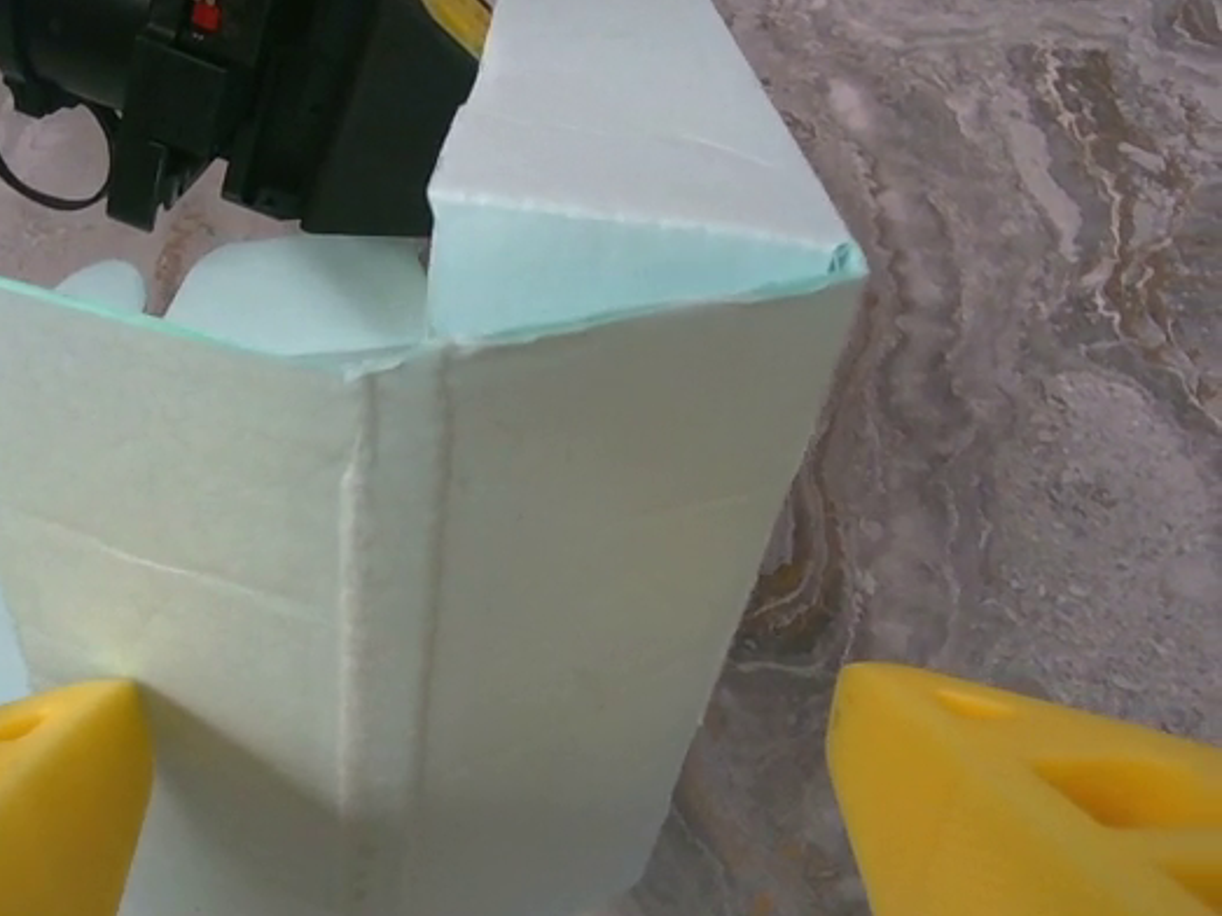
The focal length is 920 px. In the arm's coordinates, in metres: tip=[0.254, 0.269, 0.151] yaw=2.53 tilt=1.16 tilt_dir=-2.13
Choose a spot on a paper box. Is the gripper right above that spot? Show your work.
Paper box: at (414, 543)
Where the gripper would land: (487, 715)
Offset right in the image ≈ -0.002 m
Offset up in the image ≈ 0.002 m
Image right, in the arm's axes = (cos(yaw), sin(yaw)) = (cos(2.53), sin(2.53)) = (-0.819, 0.574)
Image up, in the arm's axes = (-sin(yaw), cos(yaw)) = (-0.574, -0.819)
Move = offset right × image right + offset up × image up = -0.002 × (-0.819, 0.574) + 0.002 × (-0.574, -0.819) = (0.000, -0.003) m
New position = tip + move = (0.254, 0.269) + (0.000, -0.003) = (0.254, 0.266) m
Length of the move = √(0.000² + (-0.003)²) = 0.003 m
Lined up (within 0.02 m)? 0.003 < 0.02, so yes
